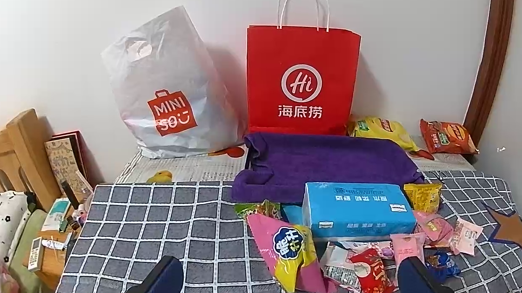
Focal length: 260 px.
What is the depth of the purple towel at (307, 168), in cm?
51.2
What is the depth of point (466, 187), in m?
0.495
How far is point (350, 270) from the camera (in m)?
0.288
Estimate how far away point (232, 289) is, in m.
0.293
